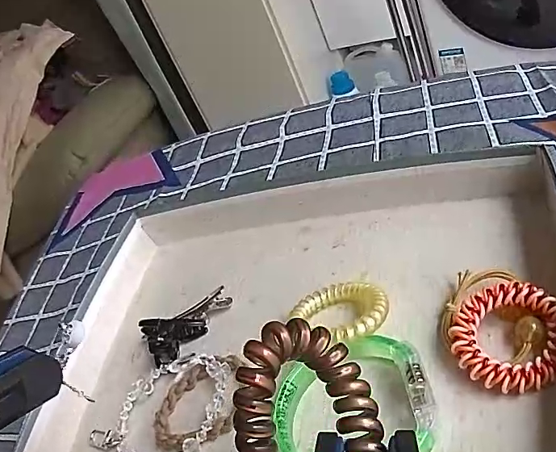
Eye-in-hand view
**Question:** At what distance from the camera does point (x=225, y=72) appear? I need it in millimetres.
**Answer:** The depth of point (x=225, y=72) is 1098 mm.

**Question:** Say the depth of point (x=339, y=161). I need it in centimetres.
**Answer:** Point (x=339, y=161) has a depth from the camera of 37.6 cm.

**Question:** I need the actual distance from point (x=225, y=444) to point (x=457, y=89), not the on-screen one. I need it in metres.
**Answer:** The 3D distance between point (x=225, y=444) and point (x=457, y=89) comes to 0.329 m.

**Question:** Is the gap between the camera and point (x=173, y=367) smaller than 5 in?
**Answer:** No.

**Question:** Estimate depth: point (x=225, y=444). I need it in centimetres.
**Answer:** Point (x=225, y=444) has a depth from the camera of 22.6 cm.

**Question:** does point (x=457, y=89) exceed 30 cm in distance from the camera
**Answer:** Yes.

